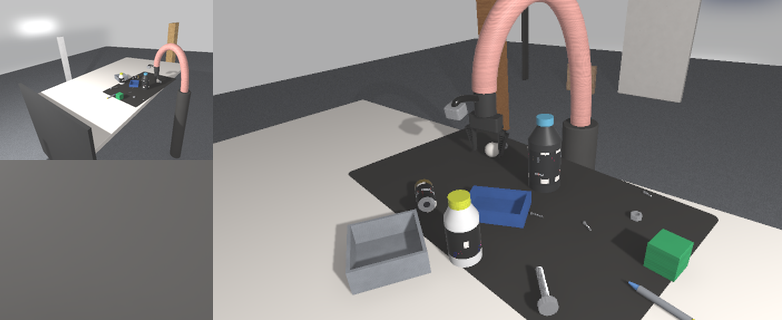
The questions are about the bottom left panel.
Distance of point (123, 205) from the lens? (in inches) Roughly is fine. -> 5 inches
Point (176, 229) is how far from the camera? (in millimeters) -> 118 millimeters
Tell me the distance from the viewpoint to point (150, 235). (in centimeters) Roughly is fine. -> 12 centimeters
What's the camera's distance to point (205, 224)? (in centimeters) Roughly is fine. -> 12 centimeters
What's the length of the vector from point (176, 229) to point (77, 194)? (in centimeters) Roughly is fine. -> 4 centimeters
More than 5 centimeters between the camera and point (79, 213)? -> yes
